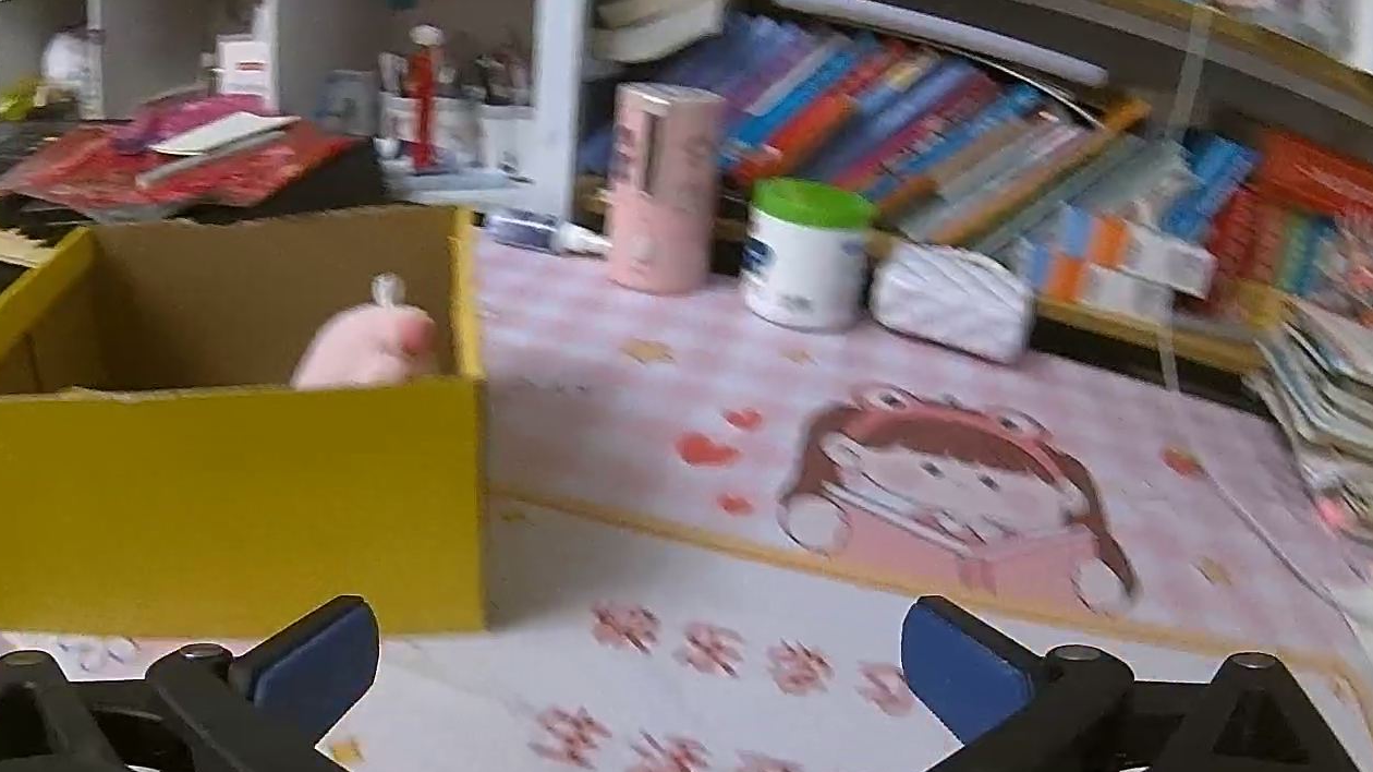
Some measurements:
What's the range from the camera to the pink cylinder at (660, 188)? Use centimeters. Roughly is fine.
63cm from the camera.
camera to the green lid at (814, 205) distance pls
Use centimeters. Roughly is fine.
That's 60cm.
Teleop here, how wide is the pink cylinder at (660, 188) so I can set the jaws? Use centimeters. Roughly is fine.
I'd say 9cm.
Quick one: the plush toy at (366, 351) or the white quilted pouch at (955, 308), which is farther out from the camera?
The white quilted pouch.
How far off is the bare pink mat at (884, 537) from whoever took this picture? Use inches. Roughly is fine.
The depth is 16in.
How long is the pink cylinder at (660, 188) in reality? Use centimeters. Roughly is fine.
Around 17cm, longest side.
